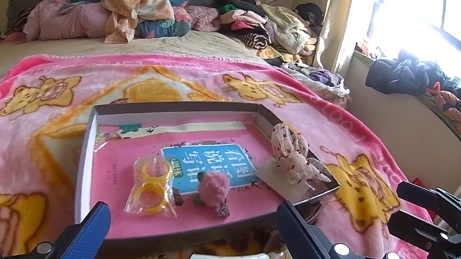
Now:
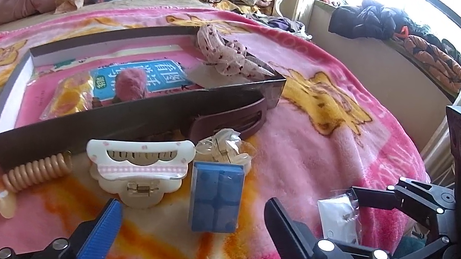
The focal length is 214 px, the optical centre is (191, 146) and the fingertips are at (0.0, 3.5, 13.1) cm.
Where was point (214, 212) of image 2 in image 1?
out of view
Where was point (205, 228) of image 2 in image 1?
out of view
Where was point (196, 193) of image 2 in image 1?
out of view
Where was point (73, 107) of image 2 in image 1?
[159, 204]
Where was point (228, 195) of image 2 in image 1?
out of view
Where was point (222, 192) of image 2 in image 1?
out of view
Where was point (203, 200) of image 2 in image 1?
out of view
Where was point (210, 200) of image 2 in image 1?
out of view
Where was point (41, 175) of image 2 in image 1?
out of view
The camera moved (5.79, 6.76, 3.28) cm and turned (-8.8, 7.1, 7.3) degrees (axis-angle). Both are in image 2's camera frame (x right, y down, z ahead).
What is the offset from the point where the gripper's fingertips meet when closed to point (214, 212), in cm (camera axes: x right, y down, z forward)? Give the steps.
Same point in image 1: out of view, so can't triangulate
Estimated depth ≈ 12.2 cm
Right of the camera ≈ 1.4 cm
Down from the camera ≈ 3.9 cm
From the fingertips = (right, down, depth) − fingertips = (1.4, 3.9, 12.2) − (0.0, 3.5, 13.1) = (1.4, 0.4, -0.9) cm
Would closing now pinch that exact spot? yes
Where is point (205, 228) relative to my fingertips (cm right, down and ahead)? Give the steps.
Same point in image 1: out of view, so can't triangulate
Estimated depth ≈ 12.3 cm
Right of the camera ≈ 0.8 cm
Down from the camera ≈ 4.9 cm
From the fingertips = (right, down, depth) − fingertips = (0.8, 4.9, 12.3) − (0.0, 3.5, 13.1) = (0.8, 1.4, -0.8) cm
Would closing now pinch that exact spot? maybe
